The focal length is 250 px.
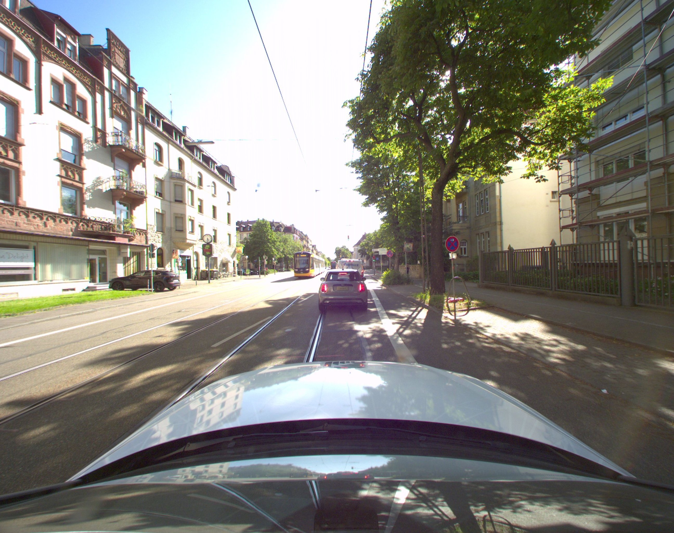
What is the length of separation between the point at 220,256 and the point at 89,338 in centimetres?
3512

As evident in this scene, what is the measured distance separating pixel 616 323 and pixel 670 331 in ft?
2.71

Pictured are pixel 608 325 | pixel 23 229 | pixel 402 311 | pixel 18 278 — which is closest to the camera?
pixel 608 325

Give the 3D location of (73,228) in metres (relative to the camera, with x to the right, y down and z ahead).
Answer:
(-17.91, -2.38, 16.82)

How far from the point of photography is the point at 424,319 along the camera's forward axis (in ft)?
24.2

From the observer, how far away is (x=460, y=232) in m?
26.9

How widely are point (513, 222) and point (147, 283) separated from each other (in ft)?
95.3

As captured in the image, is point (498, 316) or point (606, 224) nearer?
point (498, 316)

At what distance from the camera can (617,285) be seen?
7769 millimetres

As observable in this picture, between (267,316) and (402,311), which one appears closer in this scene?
(267,316)

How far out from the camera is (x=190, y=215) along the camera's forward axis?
2872cm

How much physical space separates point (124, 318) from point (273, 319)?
528cm

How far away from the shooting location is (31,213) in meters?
14.6

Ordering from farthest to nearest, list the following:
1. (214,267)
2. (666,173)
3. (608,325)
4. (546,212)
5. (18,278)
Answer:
(214,267) → (546,212) → (18,278) → (666,173) → (608,325)

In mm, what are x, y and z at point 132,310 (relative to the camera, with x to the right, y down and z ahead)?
(-8382, 1815, 10119)

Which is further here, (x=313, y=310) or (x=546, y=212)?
(x=546, y=212)

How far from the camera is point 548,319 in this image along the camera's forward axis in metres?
6.50

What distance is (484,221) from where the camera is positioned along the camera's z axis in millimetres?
24407

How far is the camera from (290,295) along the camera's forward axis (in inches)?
531

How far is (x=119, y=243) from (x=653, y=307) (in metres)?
28.8

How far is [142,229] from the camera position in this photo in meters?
22.9

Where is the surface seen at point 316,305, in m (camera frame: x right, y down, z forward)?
(-0.99, 1.57, 9.90)

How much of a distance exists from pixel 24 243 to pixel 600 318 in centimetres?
2651
